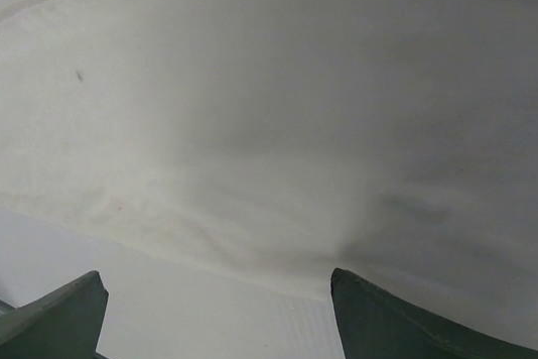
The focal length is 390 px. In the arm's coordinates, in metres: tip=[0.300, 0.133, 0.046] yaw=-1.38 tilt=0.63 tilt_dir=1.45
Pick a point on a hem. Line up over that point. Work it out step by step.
Hem: at (171, 248)
Where the gripper would land: (264, 231)
Gap right in the image ≈ -0.059 m
Gap up in the image ≈ -0.041 m
Image right, in the arm's axes = (cos(yaw), sin(yaw)) = (cos(-1.38), sin(-1.38)) = (0.190, -0.982)
Image up, in the arm's axes = (-sin(yaw), cos(yaw)) = (0.982, 0.190)
Move = gap right × image right + gap up × image up = -0.059 × (0.190, -0.982) + (-0.041) × (0.982, 0.190) = (-0.051, 0.050) m
Goal = tip + move = (0.300, 0.133) + (-0.051, 0.050) = (0.249, 0.183) m
Distance to move = √((-0.051)² + 0.050²) = 0.071 m
Lined up to begin with (within 0.02 m)? 0.071 ≥ 0.02, so no
